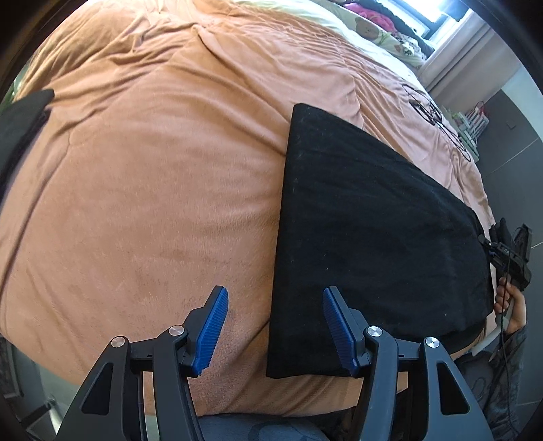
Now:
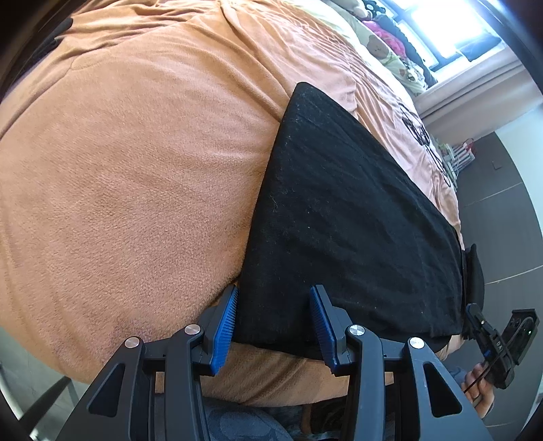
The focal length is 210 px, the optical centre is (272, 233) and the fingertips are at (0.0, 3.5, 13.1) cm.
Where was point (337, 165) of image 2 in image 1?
[352, 189]
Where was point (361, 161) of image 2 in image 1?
[376, 174]
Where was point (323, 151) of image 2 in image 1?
[334, 180]
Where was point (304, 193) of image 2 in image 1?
[320, 236]
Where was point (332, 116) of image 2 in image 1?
[335, 134]
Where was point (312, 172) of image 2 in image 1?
[327, 209]
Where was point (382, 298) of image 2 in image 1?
[405, 314]
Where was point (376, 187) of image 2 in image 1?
[397, 196]
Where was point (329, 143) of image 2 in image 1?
[338, 168]
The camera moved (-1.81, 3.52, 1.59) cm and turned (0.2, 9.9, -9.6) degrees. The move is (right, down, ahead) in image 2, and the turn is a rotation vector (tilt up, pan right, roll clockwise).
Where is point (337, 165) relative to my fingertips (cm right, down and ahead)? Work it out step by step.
Match in image 1: (352, 189)
Lens distortion: too large to triangulate
Depth ≈ 17.9 cm
Right of the camera ≈ 6.0 cm
Down from the camera ≈ -6.3 cm
Offset = (right, down, depth) - fingertips = (6.0, -6.3, 17.9) - (0.0, 3.5, 13.1) = (6.0, -9.8, 4.8) cm
Between the fingers? no
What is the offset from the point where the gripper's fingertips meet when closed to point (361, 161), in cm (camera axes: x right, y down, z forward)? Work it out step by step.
Match in image 1: (376, 174)
Lens distortion: too large to triangulate
Depth ≈ 20.4 cm
Right of the camera ≈ 9.8 cm
Down from the camera ≈ -7.8 cm
Offset = (right, down, depth) - fingertips = (9.8, -7.8, 20.4) - (0.0, 3.5, 13.1) = (9.8, -11.3, 7.3) cm
Between the fingers? no
